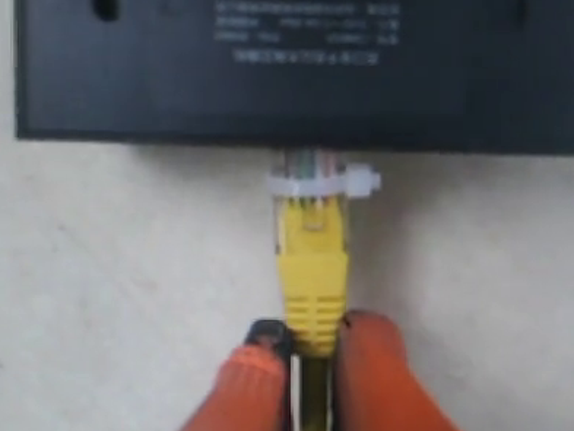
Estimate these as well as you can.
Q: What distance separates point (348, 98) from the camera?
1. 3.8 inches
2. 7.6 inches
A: 1
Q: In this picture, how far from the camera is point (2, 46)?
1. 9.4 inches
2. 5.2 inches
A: 2
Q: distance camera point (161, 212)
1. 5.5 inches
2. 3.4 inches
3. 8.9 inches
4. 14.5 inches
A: 1
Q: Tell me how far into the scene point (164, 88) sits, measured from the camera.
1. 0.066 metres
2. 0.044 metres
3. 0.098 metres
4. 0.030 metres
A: 3
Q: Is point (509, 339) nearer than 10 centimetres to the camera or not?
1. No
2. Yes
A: 1
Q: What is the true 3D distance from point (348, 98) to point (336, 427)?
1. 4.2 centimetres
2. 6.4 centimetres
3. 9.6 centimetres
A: 1
